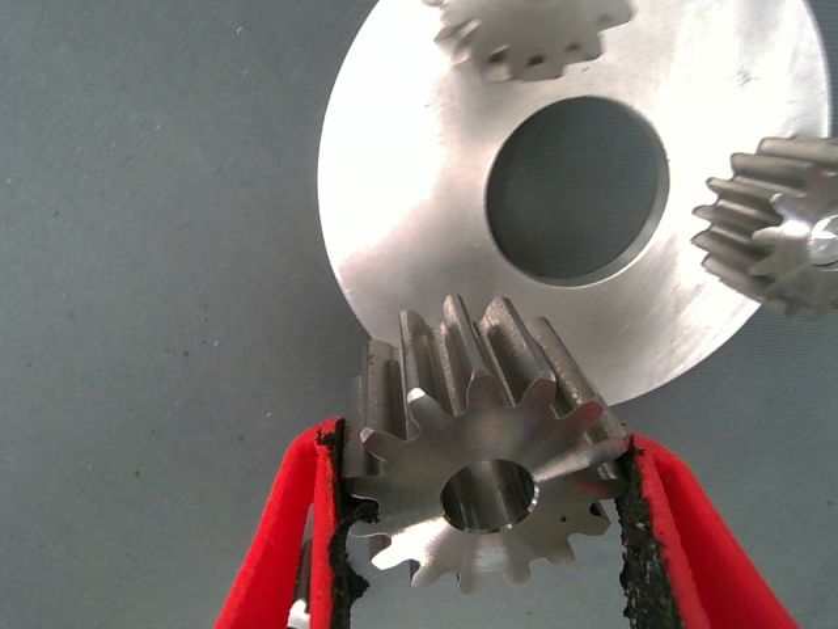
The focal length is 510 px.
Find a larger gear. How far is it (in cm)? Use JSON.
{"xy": [485, 418], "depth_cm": 7.6}
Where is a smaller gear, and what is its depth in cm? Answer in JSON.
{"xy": [769, 241], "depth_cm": 11.6}
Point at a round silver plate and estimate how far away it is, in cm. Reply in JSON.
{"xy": [726, 75], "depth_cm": 12.9}
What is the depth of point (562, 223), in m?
0.143
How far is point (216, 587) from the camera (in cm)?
19.0
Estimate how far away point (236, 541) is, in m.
0.182
